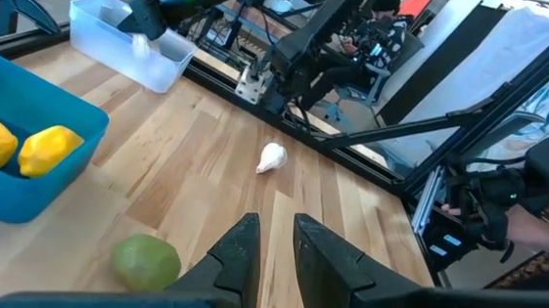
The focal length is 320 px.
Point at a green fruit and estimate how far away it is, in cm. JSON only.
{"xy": [145, 258], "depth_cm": 26.6}
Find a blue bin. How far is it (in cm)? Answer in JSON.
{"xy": [10, 97], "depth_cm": 32.6}
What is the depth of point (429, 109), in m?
3.246
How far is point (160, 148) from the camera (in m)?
0.440
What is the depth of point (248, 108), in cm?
64.9
